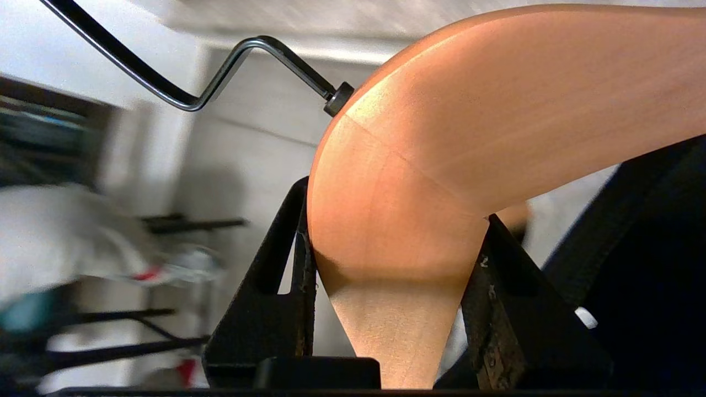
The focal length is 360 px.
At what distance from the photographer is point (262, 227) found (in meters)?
1.229

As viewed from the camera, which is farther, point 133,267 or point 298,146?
point 298,146

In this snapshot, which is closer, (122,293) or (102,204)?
(102,204)

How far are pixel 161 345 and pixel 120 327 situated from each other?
1.002ft

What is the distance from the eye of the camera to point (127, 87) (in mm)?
1160

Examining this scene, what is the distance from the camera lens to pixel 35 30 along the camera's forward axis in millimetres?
954

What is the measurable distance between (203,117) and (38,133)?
0.510 metres

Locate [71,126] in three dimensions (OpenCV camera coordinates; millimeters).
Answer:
(-928, -232, 1150)

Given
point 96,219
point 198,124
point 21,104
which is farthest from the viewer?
point 198,124

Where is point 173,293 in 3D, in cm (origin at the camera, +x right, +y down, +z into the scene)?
(-71.2, 37.1, 137.8)

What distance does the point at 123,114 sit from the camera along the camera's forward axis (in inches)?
47.44

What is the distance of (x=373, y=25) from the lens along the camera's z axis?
0.707 m

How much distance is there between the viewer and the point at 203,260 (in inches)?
43.24

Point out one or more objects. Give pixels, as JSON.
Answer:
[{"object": "hanger", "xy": [441, 166]}]

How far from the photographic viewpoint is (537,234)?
1.457 feet

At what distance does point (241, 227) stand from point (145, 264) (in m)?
0.465

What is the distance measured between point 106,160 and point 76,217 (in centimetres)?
67.9

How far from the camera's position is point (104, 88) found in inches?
44.16
